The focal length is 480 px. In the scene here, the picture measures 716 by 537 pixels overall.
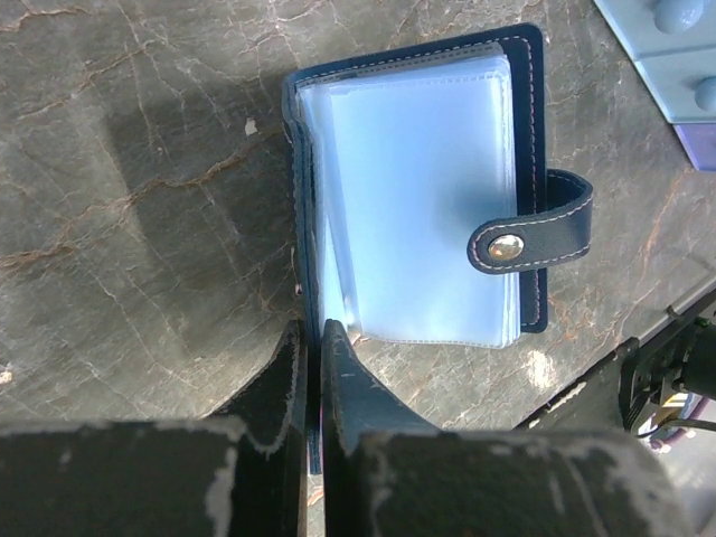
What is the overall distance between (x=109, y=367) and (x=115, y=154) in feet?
0.220

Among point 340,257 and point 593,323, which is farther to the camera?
point 593,323

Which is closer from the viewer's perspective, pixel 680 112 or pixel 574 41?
pixel 574 41

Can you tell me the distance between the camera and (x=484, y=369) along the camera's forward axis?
0.280 meters

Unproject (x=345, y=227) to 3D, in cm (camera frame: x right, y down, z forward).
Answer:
(-0.4, -1.2, 13.8)

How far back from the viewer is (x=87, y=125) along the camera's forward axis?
0.131 m

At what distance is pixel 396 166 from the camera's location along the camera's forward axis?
128 millimetres

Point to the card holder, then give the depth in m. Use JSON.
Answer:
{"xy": [423, 190], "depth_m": 0.131}

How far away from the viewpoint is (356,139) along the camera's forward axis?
0.124m

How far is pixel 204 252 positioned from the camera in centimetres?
16.1

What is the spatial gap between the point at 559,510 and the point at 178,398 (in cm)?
15.9

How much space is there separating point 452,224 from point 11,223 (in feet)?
0.396

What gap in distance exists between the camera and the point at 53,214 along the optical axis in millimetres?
130

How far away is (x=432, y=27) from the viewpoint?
0.200 m

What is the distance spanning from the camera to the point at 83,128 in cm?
13.0

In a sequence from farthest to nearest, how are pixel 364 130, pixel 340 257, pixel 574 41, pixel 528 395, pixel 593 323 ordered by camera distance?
pixel 593 323, pixel 528 395, pixel 574 41, pixel 340 257, pixel 364 130

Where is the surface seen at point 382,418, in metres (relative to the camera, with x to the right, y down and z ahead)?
(0.004, 0.024, 0.077)

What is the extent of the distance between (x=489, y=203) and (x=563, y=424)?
11.15 inches
